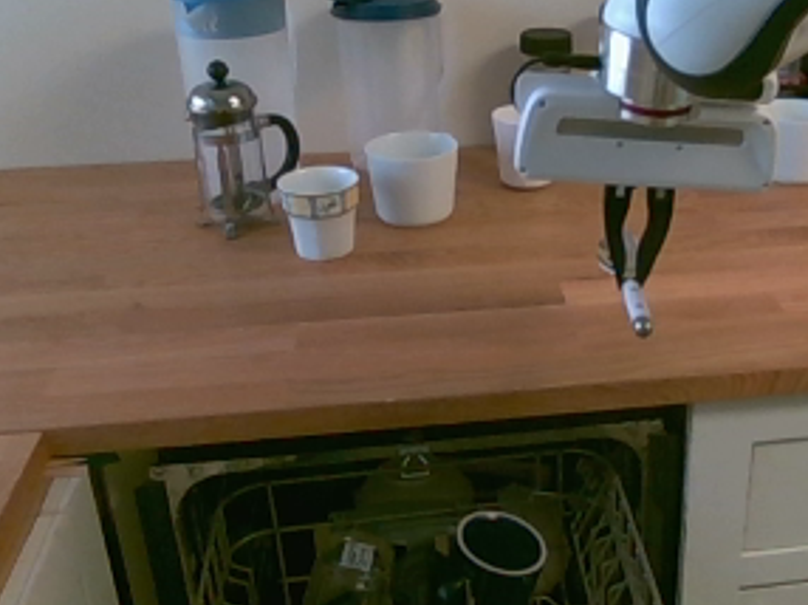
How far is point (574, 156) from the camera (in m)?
0.85
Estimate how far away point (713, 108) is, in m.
0.82
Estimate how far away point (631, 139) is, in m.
0.85
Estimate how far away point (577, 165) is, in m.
0.86
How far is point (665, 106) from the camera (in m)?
0.81
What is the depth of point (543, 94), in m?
0.83
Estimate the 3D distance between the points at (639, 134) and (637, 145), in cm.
0.9
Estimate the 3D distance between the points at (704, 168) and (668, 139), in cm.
3.7
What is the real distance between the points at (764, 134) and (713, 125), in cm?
3.8
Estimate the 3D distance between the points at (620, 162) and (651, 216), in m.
0.06
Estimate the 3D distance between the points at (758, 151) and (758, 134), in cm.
1.5
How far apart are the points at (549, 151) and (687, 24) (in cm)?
22.0
